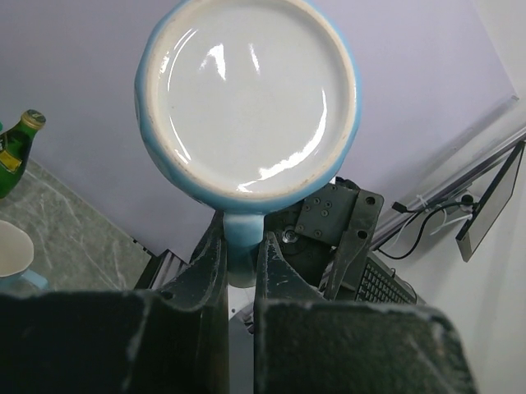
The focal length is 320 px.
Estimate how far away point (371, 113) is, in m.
0.710
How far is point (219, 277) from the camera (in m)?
0.089
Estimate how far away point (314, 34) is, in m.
0.115
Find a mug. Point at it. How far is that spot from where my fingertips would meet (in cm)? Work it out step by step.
Where the fingertips would meet: pixel (249, 237), depth ≈ 14.9 cm
Mug: pixel (247, 84), depth ≈ 11.0 cm
Ahead = object depth - fingertip depth = 11.0 - 14.9 = -3.9 cm
Right of the fingertips ≈ 0.1 cm
Down from the fingertips ≈ -5.7 cm
Total distance = √(ahead² + right² + down²) = √((-3.9)² + 0.1² + (-5.7)²) = 6.9 cm
